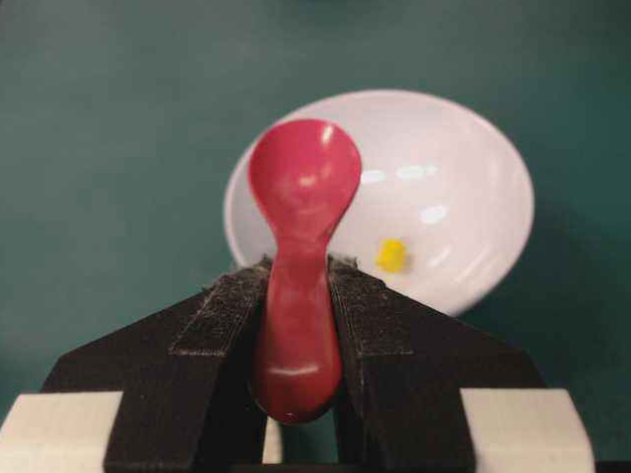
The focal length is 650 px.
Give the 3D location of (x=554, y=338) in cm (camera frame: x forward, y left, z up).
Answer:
(33.6, -12.5, -5.3)

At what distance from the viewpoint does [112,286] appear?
385mm

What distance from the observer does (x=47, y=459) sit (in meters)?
0.076

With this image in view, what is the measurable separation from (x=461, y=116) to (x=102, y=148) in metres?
0.254

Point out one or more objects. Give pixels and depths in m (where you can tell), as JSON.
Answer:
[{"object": "block", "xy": [392, 255], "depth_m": 0.349}, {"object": "spoon", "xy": [303, 197]}, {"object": "bowl", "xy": [474, 187], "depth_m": 0.355}]

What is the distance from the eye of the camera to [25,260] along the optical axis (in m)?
0.403

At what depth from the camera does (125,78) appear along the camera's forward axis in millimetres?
507

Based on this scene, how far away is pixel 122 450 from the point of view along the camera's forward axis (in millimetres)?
76

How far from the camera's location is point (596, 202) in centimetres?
38.8

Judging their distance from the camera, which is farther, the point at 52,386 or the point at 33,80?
the point at 33,80

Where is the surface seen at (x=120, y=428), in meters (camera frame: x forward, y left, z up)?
(0.077, 0.023, -0.023)

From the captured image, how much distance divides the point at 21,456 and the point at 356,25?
0.489 meters

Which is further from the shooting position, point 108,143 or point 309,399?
point 108,143

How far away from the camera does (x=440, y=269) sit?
0.351 meters

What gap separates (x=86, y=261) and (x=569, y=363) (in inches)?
11.17

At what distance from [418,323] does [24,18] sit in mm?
579

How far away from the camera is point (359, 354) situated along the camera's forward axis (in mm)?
100

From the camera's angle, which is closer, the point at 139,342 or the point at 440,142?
the point at 139,342
